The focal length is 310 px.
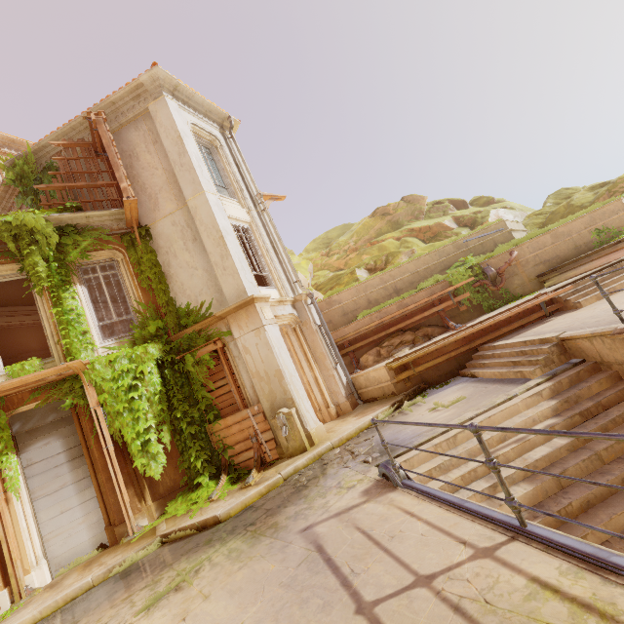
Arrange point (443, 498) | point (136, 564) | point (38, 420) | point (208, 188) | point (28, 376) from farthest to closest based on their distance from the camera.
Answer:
point (208, 188)
point (38, 420)
point (28, 376)
point (136, 564)
point (443, 498)

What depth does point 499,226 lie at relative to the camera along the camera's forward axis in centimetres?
1466

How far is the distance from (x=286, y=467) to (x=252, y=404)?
7.38 ft

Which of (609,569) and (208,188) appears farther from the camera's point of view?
(208,188)

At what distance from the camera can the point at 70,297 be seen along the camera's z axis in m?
8.95

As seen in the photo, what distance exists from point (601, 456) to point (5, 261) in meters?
13.9

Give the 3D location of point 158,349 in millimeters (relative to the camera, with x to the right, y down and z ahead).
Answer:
(-4549, 1112, 9242)

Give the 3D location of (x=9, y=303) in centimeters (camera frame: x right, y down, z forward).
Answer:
(-1084, -30, 1117)

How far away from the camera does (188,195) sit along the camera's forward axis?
10.1 m

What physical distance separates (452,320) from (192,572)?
11520 mm

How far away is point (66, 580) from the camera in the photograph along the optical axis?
6.64 meters

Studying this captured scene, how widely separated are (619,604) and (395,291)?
12805 millimetres

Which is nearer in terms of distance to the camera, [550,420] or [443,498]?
[443,498]

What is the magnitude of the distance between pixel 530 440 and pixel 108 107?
15029 mm

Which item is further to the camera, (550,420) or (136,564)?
(136,564)

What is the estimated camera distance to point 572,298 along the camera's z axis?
9.13 meters

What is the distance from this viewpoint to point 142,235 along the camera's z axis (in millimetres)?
10250

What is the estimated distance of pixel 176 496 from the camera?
8523 mm

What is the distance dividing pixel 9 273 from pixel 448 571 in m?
12.0

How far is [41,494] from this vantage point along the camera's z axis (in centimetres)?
754

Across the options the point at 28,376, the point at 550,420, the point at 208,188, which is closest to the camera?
the point at 550,420

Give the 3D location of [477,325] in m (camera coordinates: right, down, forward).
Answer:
(5.27, 0.42, 9.95)

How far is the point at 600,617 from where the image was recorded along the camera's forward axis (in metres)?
1.94
